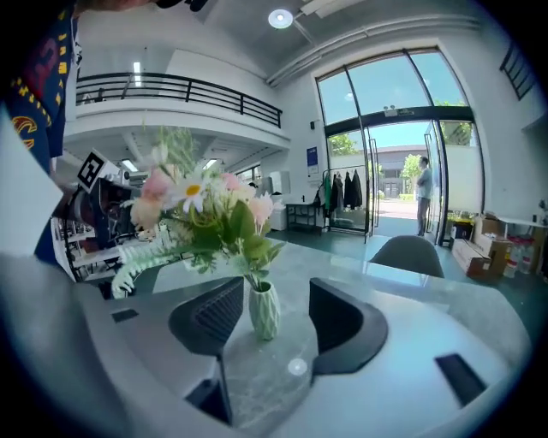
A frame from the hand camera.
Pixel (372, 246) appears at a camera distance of 208 cm.
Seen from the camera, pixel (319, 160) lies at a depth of 293 cm.
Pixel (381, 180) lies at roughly 239 cm from the camera.
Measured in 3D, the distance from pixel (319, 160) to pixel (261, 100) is 251 cm.
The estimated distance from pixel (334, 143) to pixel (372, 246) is 260 cm.
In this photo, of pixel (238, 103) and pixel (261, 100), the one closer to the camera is pixel (238, 103).
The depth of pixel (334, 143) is 288 cm.
